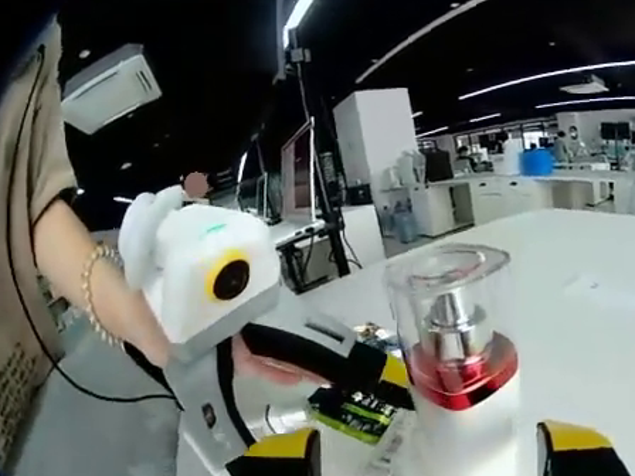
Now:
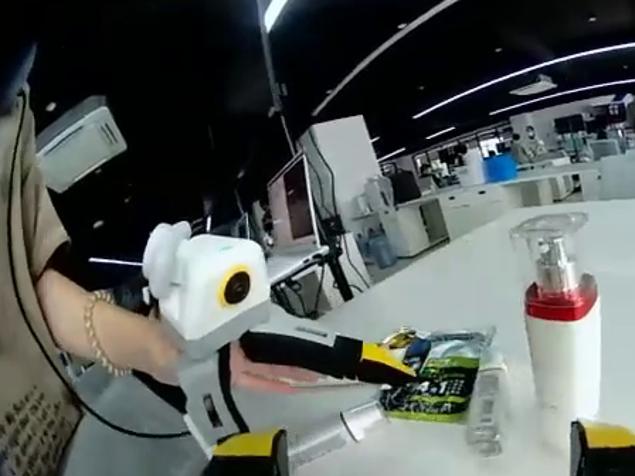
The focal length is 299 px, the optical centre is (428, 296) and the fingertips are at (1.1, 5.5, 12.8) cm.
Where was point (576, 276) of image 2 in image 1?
[479, 342]
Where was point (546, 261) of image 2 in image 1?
[434, 321]
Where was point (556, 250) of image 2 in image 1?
[452, 305]
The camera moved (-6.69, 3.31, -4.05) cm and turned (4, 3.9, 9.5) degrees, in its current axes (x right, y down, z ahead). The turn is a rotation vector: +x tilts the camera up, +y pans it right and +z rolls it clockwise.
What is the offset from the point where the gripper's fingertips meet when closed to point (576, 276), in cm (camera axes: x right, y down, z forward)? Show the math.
Same point in image 1: (479, 342)
Lens distortion: too large to triangulate
Depth by eye ≈ 14.1 cm
Right of the camera ≈ 7.6 cm
Down from the camera ≈ -1.0 cm
Offset = (right, down, depth) - fingertips = (7.6, -1.0, 14.1) - (1.1, 5.5, 12.8) = (6.5, -6.5, 1.3) cm
Between the fingers? no
